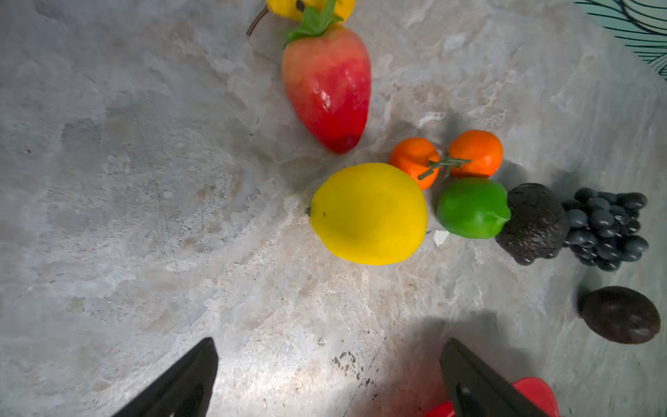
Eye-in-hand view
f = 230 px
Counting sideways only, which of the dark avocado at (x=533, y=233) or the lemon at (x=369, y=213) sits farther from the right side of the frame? the lemon
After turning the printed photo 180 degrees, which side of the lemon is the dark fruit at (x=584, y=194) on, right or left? left
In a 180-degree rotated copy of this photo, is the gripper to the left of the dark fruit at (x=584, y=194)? no
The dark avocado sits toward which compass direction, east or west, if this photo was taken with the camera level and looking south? west
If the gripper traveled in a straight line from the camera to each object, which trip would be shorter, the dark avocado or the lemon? the lemon
